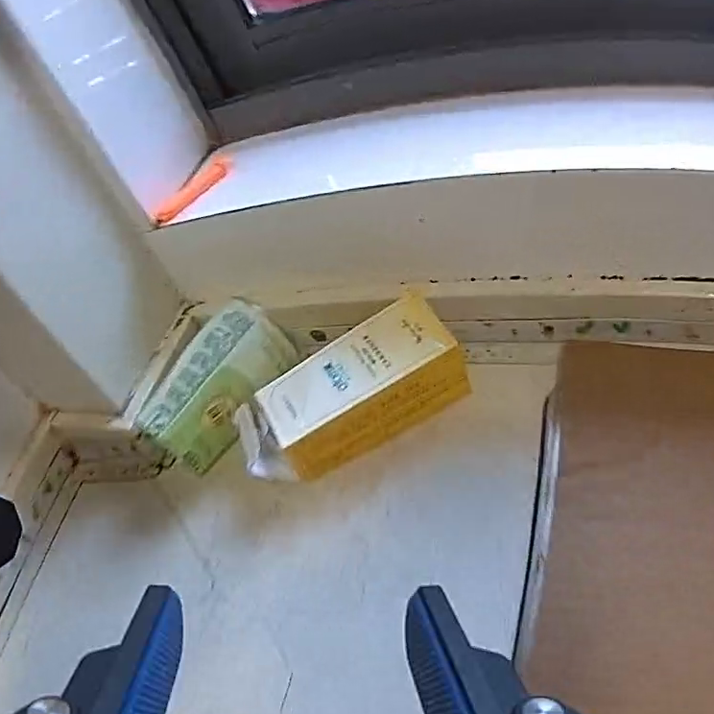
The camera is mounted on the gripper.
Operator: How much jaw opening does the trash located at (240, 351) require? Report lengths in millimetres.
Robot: 49 millimetres
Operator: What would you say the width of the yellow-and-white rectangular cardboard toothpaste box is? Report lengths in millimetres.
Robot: 62 millimetres
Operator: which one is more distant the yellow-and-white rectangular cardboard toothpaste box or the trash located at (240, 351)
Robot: the trash
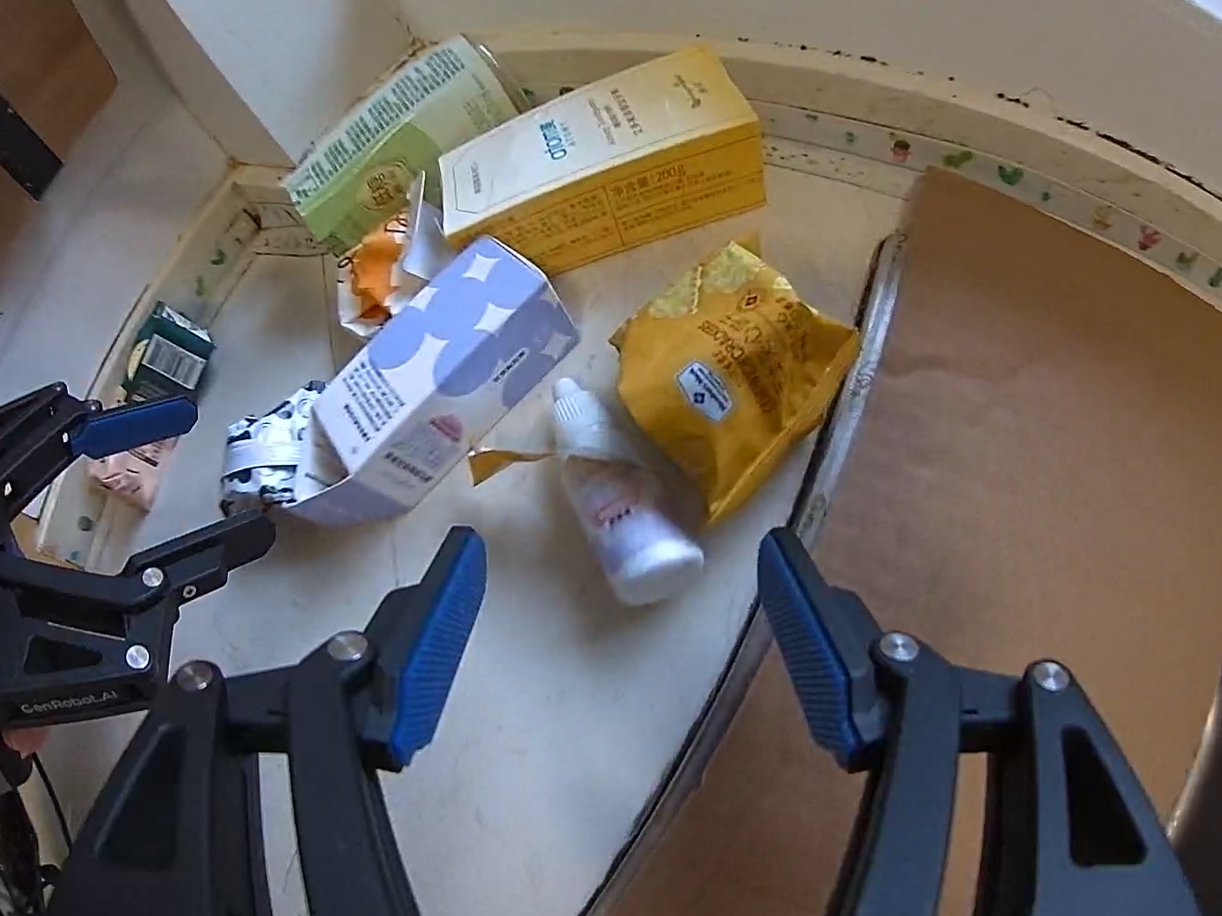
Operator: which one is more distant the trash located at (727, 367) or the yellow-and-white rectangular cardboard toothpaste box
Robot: the yellow-and-white rectangular cardboard toothpaste box
